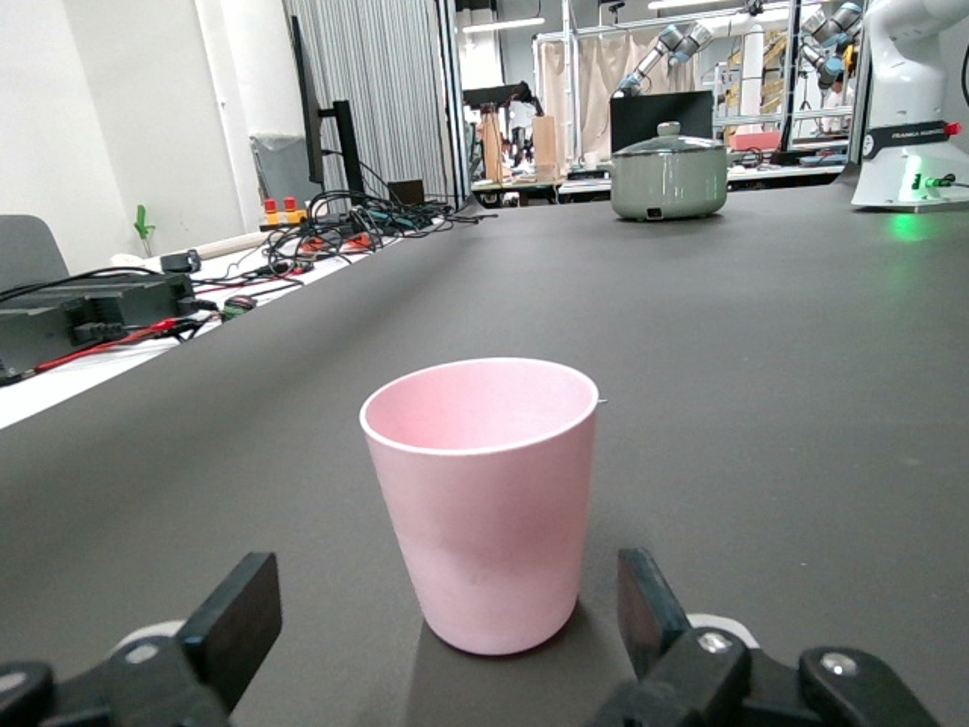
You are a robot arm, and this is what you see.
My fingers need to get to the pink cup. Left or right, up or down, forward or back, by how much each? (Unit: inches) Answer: 0.1 inches to the right, 0.5 inches up and 0.3 inches forward.
